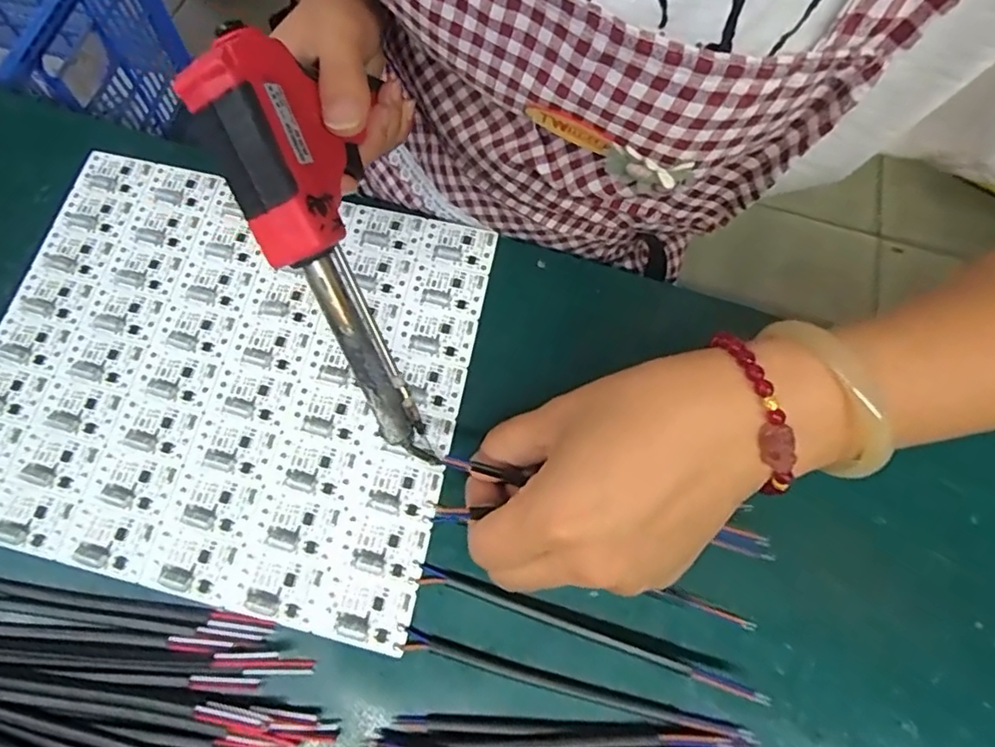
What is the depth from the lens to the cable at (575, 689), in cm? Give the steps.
Edge pixels: (408, 639), (747, 734)
Actual size across the view ≈ 14.6 cm
Size in pixels = √((747 - 408)² + (734 - 639)²) = 352 px
Focal length ≈ 580 px
Depth = focal length × actual size / size in pixels = 580 × 14.6 / 352 = 24.1 cm
